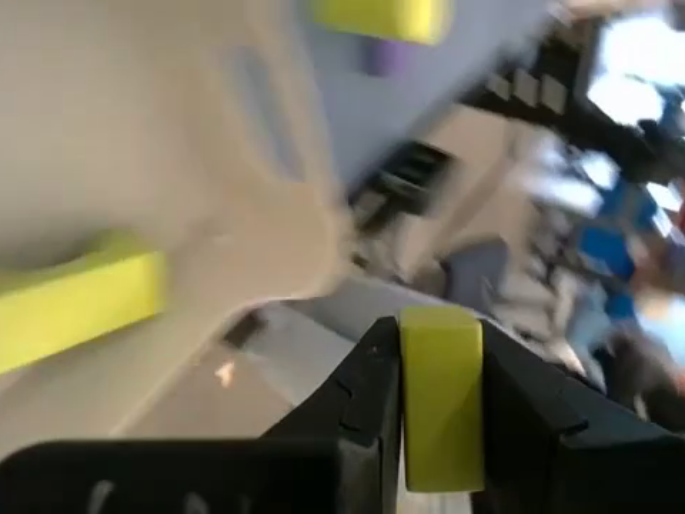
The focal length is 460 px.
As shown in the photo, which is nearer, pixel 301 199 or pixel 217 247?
pixel 301 199

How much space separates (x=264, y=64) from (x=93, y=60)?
8.0 centimetres

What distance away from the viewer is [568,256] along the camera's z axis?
9.822 ft

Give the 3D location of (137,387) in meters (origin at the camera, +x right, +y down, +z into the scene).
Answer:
(-0.076, 0.049, 0.180)

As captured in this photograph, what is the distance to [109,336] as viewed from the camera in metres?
0.198

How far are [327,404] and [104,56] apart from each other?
6.47 inches

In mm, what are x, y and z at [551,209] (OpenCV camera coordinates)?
(1418, -324, 3011)

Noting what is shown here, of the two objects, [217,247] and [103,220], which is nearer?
[103,220]

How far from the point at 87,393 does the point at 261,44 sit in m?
0.167

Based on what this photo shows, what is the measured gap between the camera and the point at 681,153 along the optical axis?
0.597 metres

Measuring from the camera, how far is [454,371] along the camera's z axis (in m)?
0.081

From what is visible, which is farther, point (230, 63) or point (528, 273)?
point (528, 273)

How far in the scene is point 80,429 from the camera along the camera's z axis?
173 mm

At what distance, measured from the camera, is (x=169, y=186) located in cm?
21.2

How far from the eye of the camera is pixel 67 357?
0.642 ft

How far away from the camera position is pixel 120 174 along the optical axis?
19.5 cm

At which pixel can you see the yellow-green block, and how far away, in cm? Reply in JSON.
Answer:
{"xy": [441, 397], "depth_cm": 8.0}

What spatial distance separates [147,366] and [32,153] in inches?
3.38
